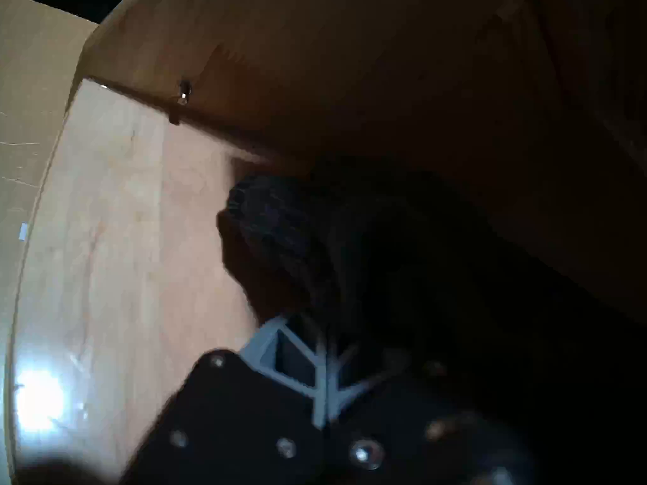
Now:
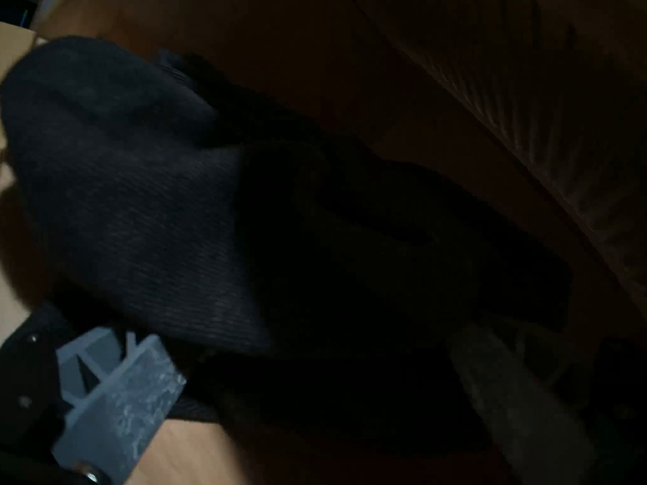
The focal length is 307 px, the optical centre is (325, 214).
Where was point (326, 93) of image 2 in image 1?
[477, 161]
